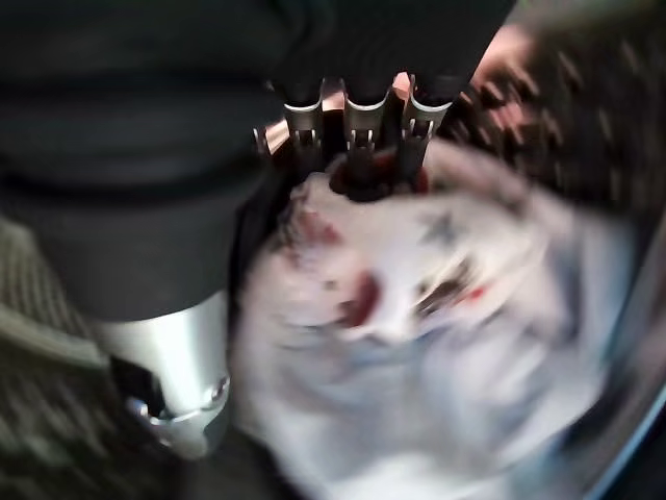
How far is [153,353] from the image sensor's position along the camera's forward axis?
73 millimetres

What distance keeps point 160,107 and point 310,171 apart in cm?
9.4

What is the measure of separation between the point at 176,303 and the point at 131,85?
40mm

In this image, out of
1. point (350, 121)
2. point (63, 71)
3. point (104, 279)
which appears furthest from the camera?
point (350, 121)

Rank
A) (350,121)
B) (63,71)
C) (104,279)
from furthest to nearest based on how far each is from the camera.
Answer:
(350,121)
(104,279)
(63,71)

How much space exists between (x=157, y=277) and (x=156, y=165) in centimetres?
2.2

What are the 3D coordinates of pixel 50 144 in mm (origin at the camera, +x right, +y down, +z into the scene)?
(-35, -16, 43)

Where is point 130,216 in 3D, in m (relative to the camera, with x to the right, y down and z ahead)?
(-0.029, -0.008, 0.051)

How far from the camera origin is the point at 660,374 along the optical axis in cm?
13.4

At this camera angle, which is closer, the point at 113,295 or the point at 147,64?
the point at 147,64

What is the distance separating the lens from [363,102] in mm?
108

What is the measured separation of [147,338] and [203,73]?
53 mm

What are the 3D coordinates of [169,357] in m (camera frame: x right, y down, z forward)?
(-0.033, 0.021, 0.074)

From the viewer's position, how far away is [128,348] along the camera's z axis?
72 mm

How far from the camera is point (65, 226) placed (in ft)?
0.162

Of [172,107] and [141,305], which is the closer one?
[172,107]

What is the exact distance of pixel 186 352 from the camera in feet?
0.248

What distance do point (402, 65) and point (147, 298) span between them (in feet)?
0.229

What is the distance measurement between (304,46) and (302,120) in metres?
0.059

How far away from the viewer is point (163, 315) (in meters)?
0.068

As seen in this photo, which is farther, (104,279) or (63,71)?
(104,279)

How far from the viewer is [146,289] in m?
0.063

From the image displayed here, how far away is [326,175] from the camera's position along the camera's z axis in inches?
5.27
